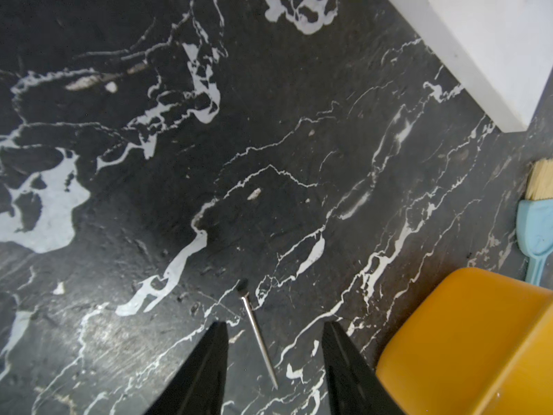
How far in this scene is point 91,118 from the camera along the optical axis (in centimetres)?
9.1

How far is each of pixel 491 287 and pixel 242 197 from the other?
7.55 inches

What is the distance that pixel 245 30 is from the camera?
10.6 cm

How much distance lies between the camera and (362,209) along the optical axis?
0.154 metres

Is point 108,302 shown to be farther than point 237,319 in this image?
No

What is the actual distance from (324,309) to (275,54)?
0.145 metres

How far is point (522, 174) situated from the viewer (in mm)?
225

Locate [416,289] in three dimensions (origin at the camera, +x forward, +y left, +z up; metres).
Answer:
(0.192, -0.116, -0.063)

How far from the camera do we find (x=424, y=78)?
0.154m

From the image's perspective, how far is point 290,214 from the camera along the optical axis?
13.3 cm

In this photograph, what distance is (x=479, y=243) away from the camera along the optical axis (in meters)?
0.218

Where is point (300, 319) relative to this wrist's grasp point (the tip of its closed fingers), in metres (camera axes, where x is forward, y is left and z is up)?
(0.054, -0.015, -0.018)

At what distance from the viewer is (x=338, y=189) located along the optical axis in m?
0.143

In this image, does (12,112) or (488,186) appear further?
(488,186)

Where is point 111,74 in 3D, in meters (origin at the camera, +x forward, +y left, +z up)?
(0.090, 0.065, 0.049)

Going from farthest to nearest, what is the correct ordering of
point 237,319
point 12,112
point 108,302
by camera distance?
point 237,319 → point 108,302 → point 12,112

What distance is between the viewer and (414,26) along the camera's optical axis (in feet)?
0.464

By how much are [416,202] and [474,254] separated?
102mm

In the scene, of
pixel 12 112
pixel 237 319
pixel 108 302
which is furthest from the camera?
pixel 237 319

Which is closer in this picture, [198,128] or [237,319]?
[198,128]

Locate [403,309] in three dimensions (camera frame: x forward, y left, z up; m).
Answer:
(0.190, -0.104, -0.077)

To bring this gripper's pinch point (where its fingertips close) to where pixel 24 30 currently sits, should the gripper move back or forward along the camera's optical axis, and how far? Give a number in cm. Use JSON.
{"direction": "back", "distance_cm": 1.7}

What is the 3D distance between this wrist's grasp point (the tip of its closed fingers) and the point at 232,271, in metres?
0.042

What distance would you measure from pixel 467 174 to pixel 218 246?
0.206 m

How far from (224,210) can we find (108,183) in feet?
0.163

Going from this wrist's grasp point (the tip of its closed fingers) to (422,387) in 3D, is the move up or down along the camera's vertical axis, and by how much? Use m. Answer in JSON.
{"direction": "down", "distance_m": 0.058}

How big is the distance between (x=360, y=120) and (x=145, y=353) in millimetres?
167
